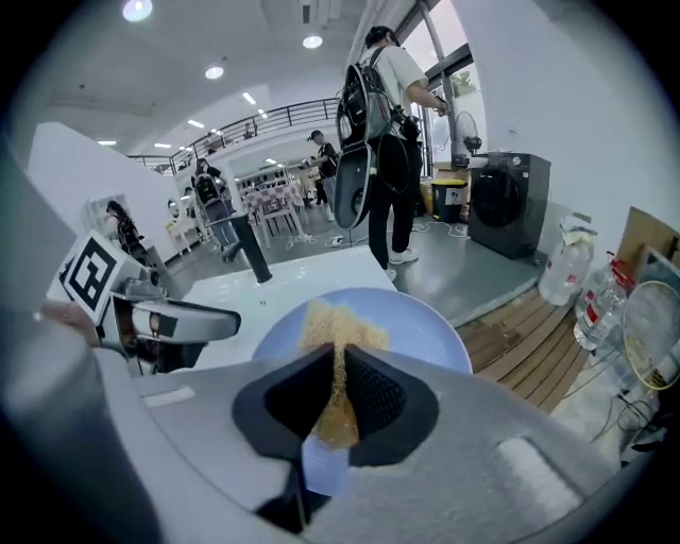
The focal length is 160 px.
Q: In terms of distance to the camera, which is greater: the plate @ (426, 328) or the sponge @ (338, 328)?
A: The plate
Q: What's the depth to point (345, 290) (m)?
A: 0.255 m
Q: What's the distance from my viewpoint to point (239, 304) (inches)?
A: 13.5 in
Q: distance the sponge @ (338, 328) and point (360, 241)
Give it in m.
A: 1.656 m
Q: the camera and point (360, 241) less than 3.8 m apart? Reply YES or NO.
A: YES
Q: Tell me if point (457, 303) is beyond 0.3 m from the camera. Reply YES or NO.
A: YES
